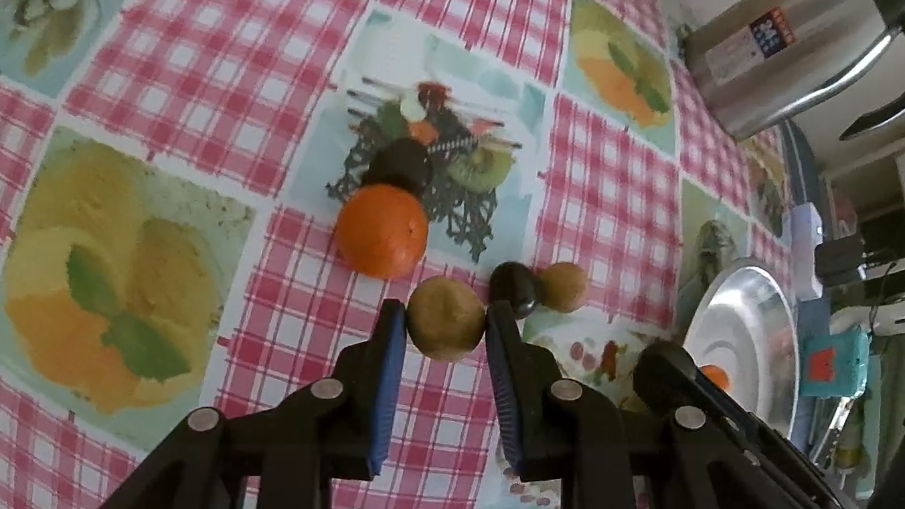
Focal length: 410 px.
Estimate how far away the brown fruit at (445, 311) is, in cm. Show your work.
Real size ≈ 2.6 cm
Endpoints: (445, 276), (445, 361)
Size in the image = 361 - 276 = 85 px
Depth = focal length × real size / size in the image = 410 × 2.6 / 85 = 12.5 cm
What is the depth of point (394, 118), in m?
0.193
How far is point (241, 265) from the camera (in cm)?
14.9
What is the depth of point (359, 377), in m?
0.082
